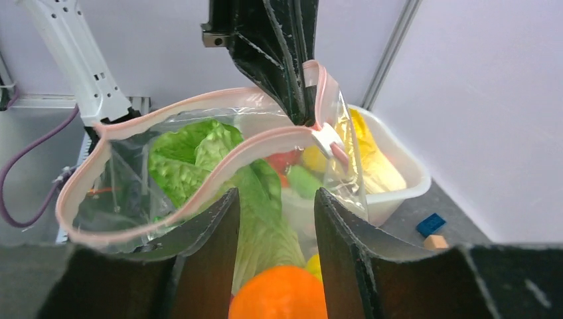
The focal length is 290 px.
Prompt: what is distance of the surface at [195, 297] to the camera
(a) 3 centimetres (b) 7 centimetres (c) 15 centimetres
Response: b

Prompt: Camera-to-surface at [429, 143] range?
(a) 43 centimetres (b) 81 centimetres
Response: b

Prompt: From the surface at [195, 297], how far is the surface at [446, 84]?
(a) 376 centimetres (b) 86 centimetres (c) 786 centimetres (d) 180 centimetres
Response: b

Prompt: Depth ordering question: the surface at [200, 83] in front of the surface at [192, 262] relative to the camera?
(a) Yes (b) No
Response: b

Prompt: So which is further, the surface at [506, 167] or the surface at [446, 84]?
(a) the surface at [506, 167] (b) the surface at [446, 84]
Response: b

